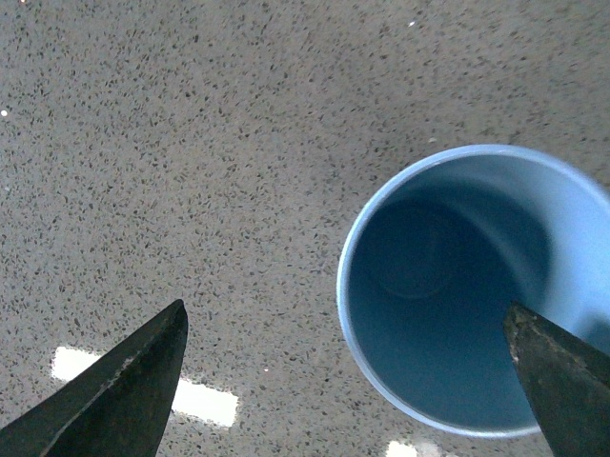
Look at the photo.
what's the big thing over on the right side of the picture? it's a blue cup.
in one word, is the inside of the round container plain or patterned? plain
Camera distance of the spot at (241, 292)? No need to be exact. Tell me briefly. Seen from the camera, the spot at (241, 292) lies at a depth of 0.21 metres.
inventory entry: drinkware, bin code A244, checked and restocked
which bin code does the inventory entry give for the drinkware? bin code A244
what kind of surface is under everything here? a grey speckled surface
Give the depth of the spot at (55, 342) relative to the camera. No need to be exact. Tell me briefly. The range from the camera to the spot at (55, 342) is 0.22 metres.
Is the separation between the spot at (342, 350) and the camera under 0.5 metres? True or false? true
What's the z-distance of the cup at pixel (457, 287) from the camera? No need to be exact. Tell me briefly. The range from the camera to the cup at pixel (457, 287) is 0.19 metres.
